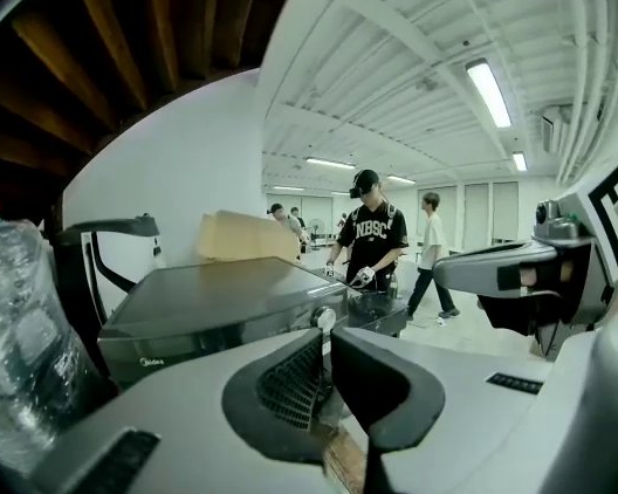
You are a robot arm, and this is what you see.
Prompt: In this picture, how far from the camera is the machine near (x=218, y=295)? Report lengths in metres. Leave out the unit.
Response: 0.43

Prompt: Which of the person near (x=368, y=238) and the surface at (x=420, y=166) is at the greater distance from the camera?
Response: surface at (x=420, y=166)

